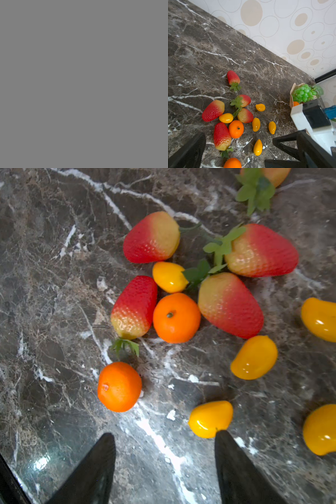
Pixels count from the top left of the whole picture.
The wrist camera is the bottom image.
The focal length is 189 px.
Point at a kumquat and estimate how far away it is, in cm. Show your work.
Position in the image: (210, 419)
Endpoints: (192, 430), (232, 404)
Apparent span = sqrt((232 - 192)^2 + (430 - 404)^2) = 48 px
True span: about 3.9 cm
Distance from the camera = focal length * true span / apparent span = 189 * 3.9 / 48 = 15.4 cm
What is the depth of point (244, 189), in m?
0.169
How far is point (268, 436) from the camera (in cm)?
16.1
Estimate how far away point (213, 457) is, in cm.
17.1
